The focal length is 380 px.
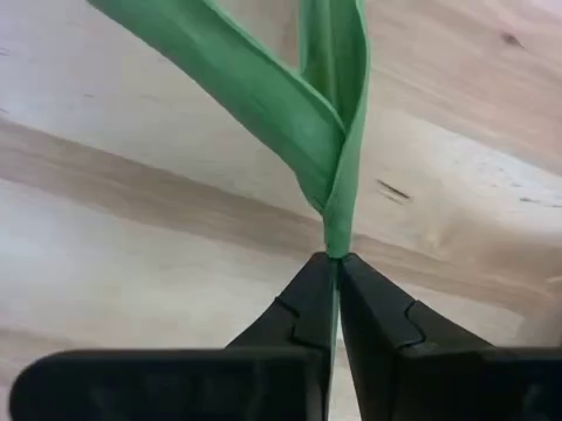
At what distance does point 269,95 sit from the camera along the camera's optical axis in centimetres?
11.2

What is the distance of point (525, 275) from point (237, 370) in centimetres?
15.5

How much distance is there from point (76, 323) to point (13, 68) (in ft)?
0.300

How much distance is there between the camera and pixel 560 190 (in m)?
0.137

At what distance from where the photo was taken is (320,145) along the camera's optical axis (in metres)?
0.115

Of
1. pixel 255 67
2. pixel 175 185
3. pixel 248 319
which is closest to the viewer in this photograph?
pixel 255 67

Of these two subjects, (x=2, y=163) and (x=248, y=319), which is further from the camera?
(x=248, y=319)

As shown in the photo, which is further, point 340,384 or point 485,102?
point 340,384

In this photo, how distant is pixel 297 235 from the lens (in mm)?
143

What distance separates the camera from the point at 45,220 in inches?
5.37

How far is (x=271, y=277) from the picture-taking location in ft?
0.489

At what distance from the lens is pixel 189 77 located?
4.86 inches

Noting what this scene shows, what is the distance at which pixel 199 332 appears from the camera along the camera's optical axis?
0.155 metres

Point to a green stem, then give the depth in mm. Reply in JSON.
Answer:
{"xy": [333, 139], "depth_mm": 114}

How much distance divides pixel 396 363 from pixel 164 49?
10.6cm

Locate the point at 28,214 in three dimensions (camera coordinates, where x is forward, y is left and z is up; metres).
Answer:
(0.135, 0.086, -0.001)

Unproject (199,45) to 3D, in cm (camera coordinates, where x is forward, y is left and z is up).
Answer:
(11.1, 2.3, 4.8)
